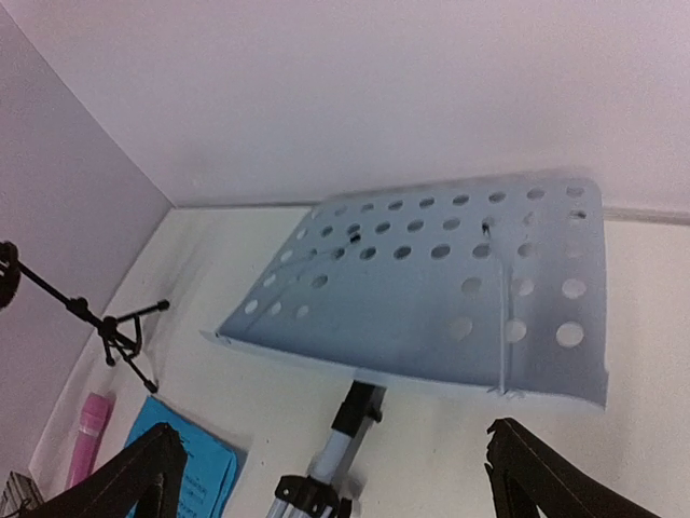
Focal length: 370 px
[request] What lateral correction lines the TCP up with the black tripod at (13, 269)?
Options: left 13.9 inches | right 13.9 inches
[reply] left 13.9 inches
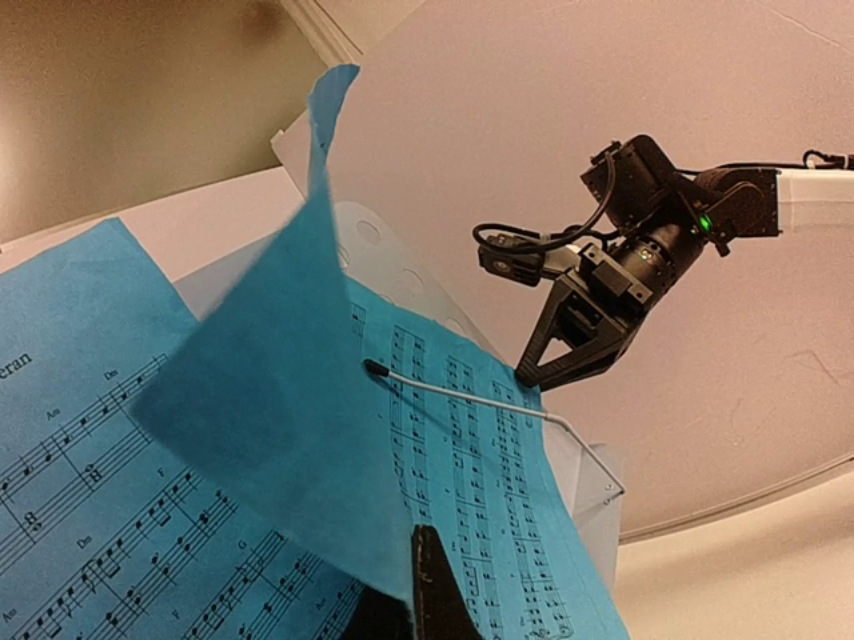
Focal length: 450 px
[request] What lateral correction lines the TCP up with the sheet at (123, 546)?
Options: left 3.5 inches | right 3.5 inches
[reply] left 3.5 inches
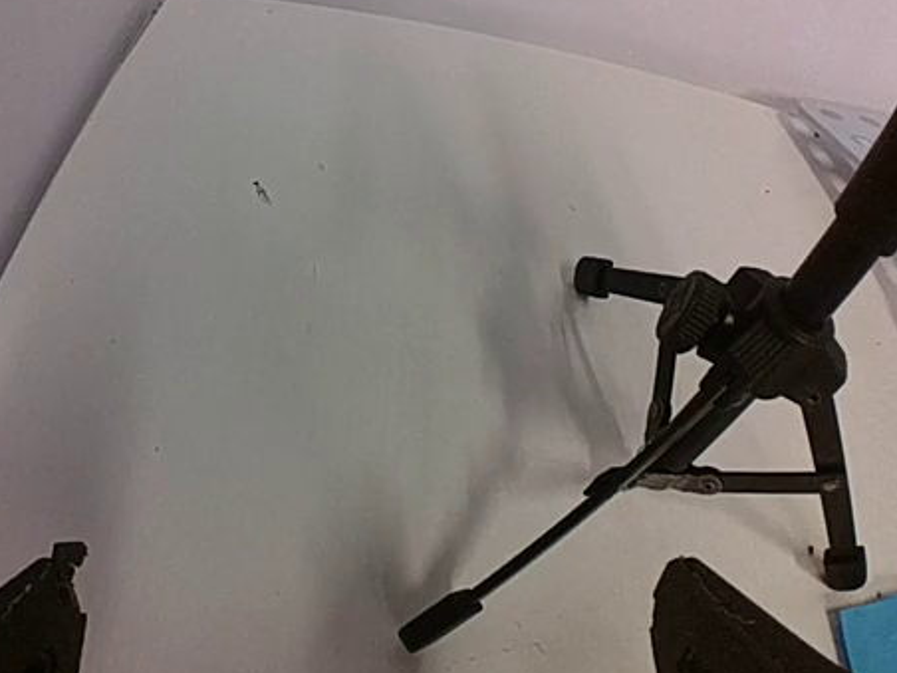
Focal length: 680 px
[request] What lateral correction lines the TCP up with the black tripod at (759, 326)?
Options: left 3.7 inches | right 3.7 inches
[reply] right 3.7 inches
